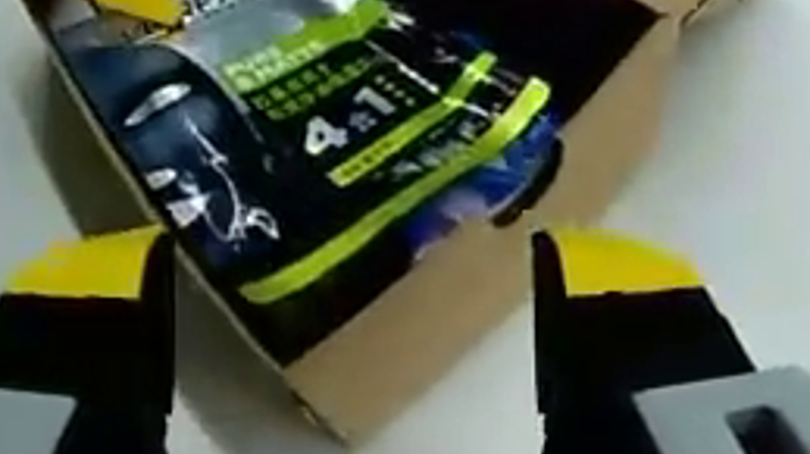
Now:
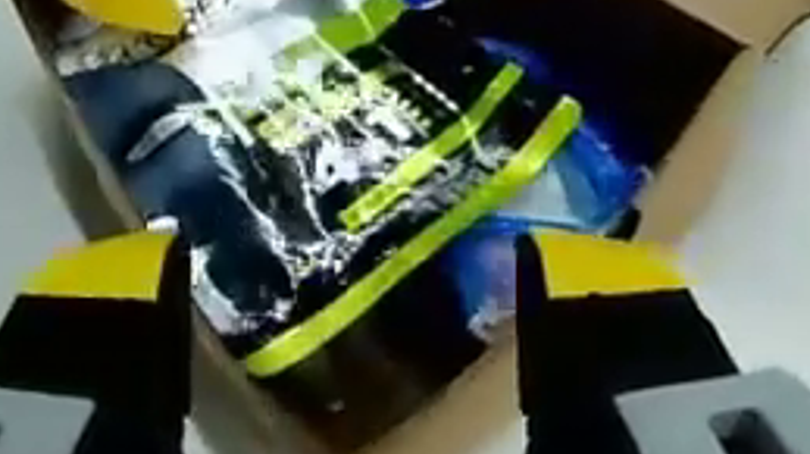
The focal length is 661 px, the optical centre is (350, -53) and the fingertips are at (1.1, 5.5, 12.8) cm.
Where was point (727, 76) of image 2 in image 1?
[644, 43]
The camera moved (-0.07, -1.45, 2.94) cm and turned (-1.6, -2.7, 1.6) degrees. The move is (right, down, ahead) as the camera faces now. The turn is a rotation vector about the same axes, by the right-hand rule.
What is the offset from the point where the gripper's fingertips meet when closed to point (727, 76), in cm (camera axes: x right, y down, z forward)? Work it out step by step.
In image 1: (644, 43)
Lens distortion: too large to triangulate
Depth by eye ≈ 14.9 cm
Right of the camera ≈ 9.8 cm
Down from the camera ≈ 3.3 cm
From the fingertips = (right, down, depth) - fingertips = (9.8, 3.3, 14.9) - (1.1, 5.5, 12.8) = (8.7, -2.2, 2.1) cm
Between the fingers? no
